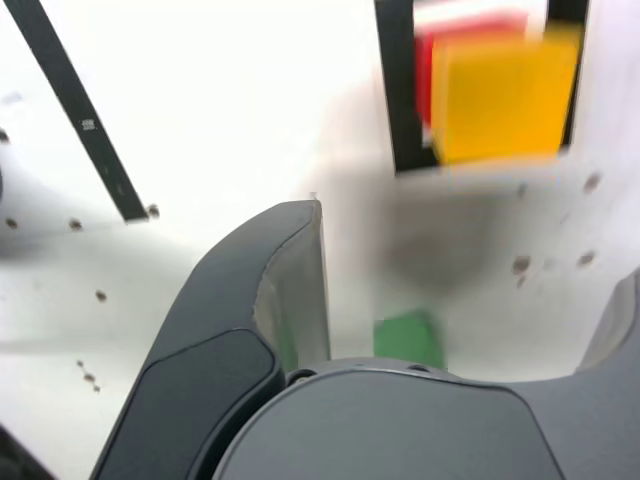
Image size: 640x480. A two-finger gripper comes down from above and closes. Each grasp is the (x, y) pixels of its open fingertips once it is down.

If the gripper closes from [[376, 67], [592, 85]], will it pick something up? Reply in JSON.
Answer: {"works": true}

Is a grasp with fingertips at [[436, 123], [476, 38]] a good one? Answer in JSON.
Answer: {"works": false, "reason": "too_narrow"}

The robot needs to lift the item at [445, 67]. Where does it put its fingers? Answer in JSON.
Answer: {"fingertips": [[381, 93], [591, 76]]}

